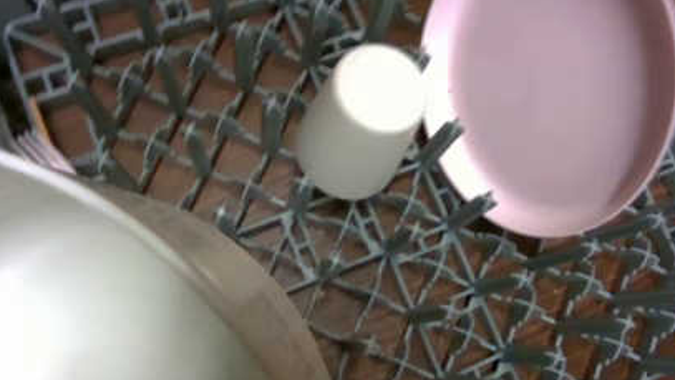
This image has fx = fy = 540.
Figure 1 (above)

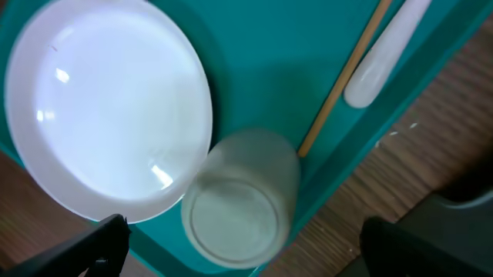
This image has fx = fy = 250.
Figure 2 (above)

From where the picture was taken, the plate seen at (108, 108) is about 22.1 cm away.
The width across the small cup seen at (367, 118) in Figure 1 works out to 6.4 cm.
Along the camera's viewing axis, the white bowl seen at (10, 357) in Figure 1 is 12.8 cm out.
